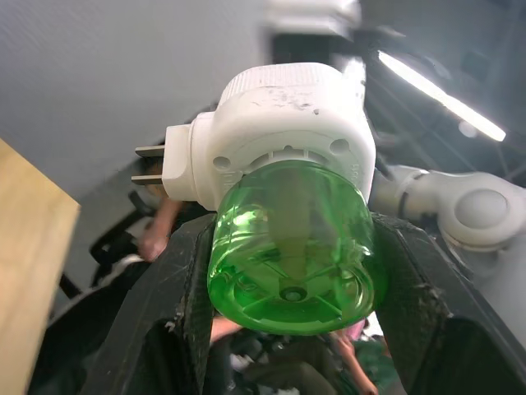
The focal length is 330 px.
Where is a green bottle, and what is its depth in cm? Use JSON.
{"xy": [294, 269], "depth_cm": 7.2}
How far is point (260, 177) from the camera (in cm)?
8.5
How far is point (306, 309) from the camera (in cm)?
7.8
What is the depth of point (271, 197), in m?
0.080
